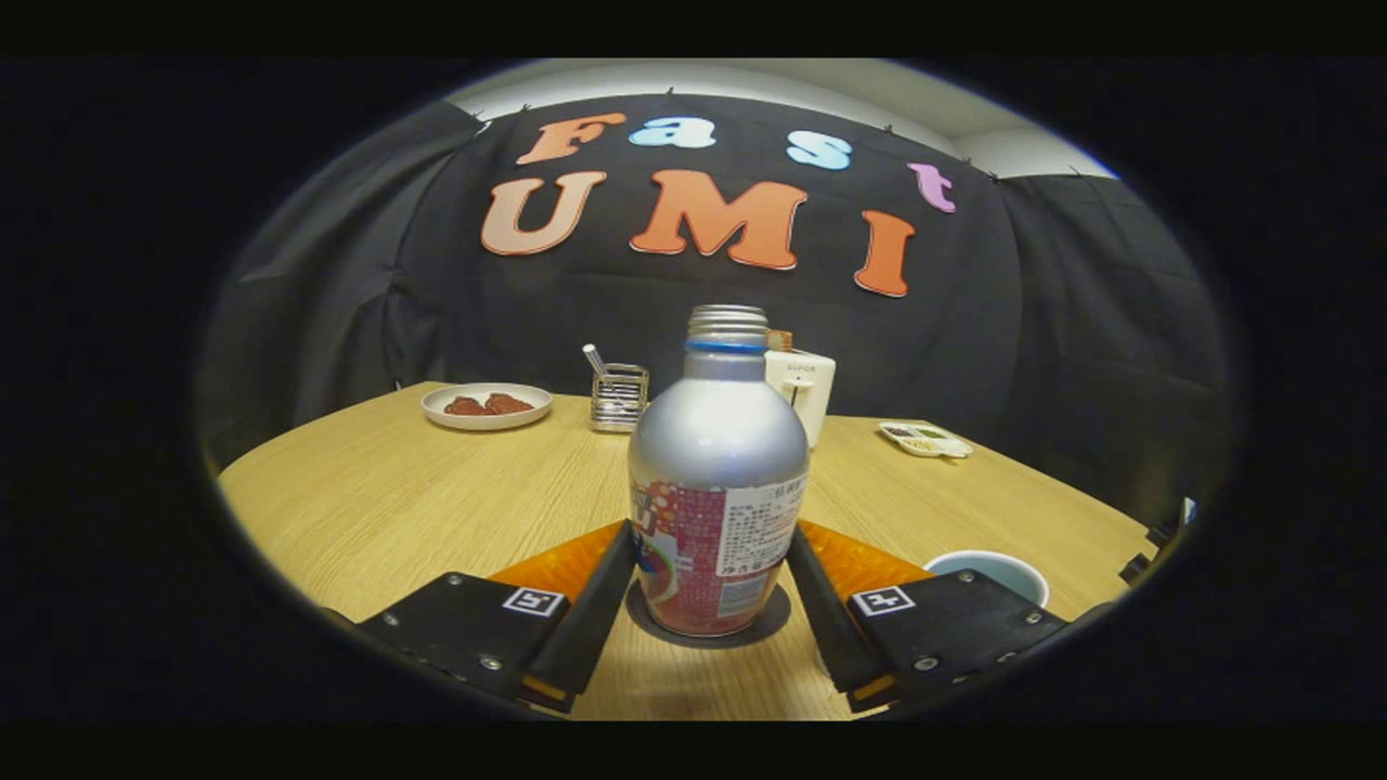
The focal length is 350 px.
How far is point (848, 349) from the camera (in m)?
0.825
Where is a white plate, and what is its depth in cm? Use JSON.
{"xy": [483, 420], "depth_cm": 42.0}
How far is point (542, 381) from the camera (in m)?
0.857
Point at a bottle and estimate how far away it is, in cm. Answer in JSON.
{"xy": [720, 445], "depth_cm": 10.5}
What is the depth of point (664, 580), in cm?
12.4
